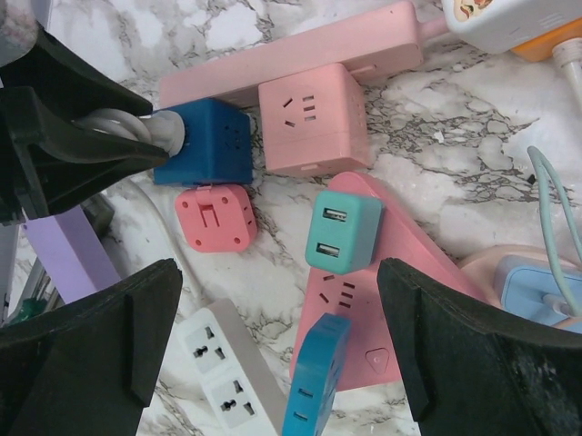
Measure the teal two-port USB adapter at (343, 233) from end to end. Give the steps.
Actual span ≈ 4.0 cm
Edges: (336, 274), (352, 193)
Apparent span = √((352 - 336)² + (274 - 193)²) = 83 px
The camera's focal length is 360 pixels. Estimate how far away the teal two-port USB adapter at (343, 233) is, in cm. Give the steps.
Depth = focal length · actual span / apparent span = 360 · 4.0 / 83 = 17.3 cm
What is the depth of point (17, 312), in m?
0.428
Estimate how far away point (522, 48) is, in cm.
20.1
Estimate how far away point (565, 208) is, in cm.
21.6
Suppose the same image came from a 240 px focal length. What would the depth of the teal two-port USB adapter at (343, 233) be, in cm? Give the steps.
Depth = focal length · actual span / apparent span = 240 · 4.0 / 83 = 11.6 cm
